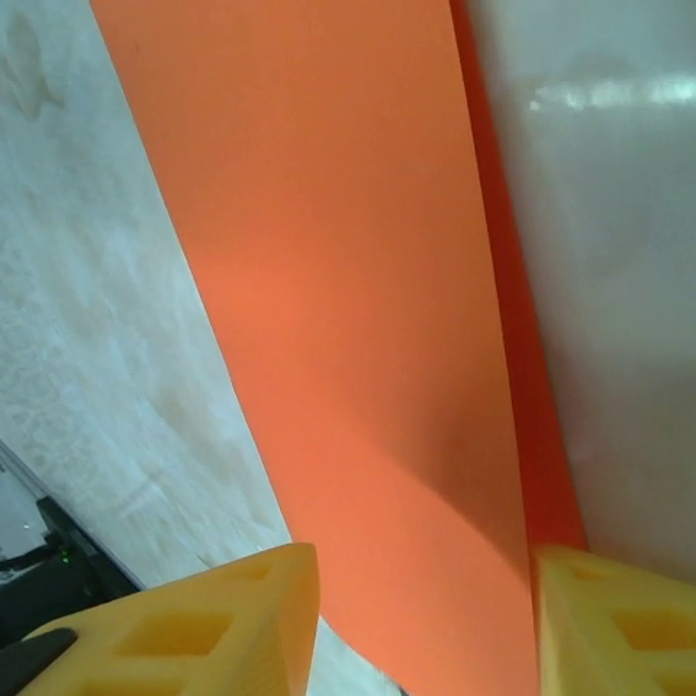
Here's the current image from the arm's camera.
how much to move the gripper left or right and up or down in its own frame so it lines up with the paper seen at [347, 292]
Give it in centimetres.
You'd move 1.4 centimetres left and 3.7 centimetres up.
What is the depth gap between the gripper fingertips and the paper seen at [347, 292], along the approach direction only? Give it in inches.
I'd say 1.2 inches.
